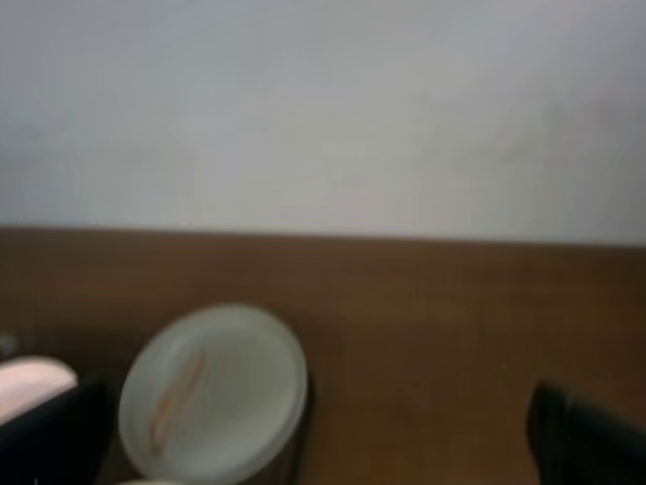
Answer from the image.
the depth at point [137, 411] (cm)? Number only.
44.1
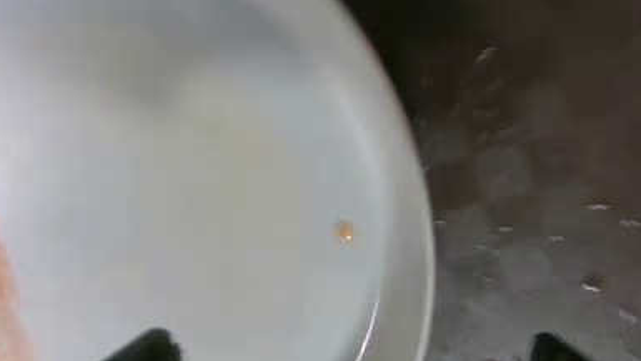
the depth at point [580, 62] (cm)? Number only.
13.1
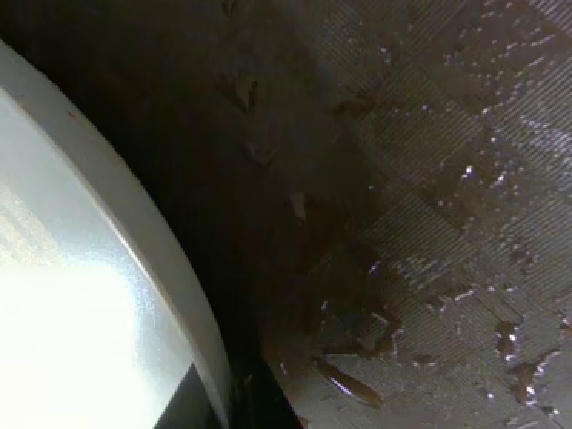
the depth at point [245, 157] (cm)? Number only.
8.1
